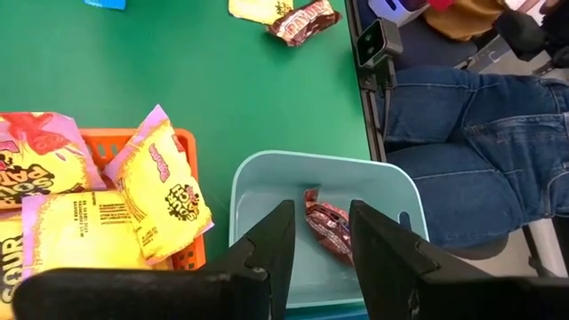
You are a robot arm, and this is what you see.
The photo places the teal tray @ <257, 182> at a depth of 23 centimeters.
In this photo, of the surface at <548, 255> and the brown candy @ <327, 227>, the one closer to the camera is the brown candy @ <327, 227>.
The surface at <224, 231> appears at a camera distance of 23 centimeters.
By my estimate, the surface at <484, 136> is 55 centimeters from the camera.
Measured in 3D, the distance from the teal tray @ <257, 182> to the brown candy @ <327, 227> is 7 centimeters.
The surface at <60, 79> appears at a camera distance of 22 centimeters.
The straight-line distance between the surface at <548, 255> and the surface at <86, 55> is 215 centimeters.
